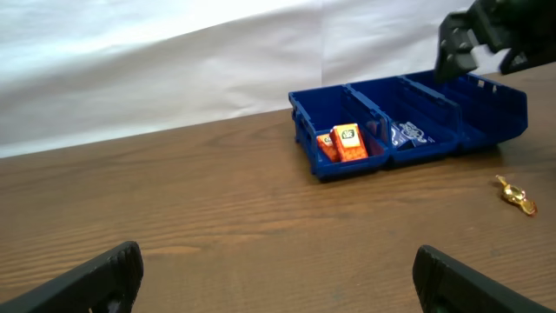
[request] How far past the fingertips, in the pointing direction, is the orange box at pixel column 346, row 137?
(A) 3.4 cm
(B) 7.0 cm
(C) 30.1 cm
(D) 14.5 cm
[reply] C
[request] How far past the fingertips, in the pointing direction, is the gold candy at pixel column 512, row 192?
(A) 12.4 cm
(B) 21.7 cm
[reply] B
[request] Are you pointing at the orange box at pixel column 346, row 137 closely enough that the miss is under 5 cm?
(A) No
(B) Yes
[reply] A
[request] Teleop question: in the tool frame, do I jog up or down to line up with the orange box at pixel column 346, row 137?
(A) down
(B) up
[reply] A
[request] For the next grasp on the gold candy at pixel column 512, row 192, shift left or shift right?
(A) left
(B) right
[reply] B
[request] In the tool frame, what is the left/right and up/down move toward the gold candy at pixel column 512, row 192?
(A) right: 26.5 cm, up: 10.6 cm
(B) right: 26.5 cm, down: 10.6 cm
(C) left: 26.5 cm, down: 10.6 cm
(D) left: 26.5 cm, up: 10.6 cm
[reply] B
